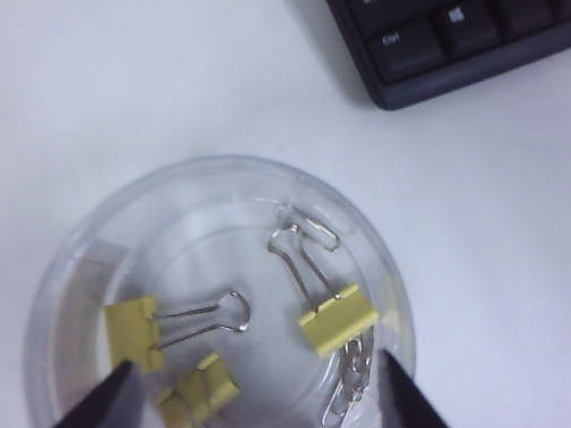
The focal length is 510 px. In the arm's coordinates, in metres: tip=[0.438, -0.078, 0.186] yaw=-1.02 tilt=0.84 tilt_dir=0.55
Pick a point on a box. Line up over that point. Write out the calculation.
Box: pixel (220, 170)
Going straight down, the gripper lands at: (281, 356)
Error right in the picture ≈ -0.026 m
Error up in the picture ≈ 0.070 m
Picture right, in the arm's axes = (cos(yaw), sin(yaw)) = (cos(-1.02), sin(-1.02)) = (0.523, -0.852)
Picture up, in the arm's axes = (-sin(yaw), cos(yaw)) = (0.852, 0.523)
Move = error right × picture right + error up × picture up = -0.026 × (0.523, -0.852) + 0.070 × (0.852, 0.523) = (0.046, 0.059) m
Target = tip + move = (0.438, -0.078) + (0.046, 0.059) = (0.484, -0.019) m
Distance to move = √(0.046² + 0.059²) = 0.075 m
Lined up before the move (within 0.02 m)? 0.075 ≥ 0.02, so no
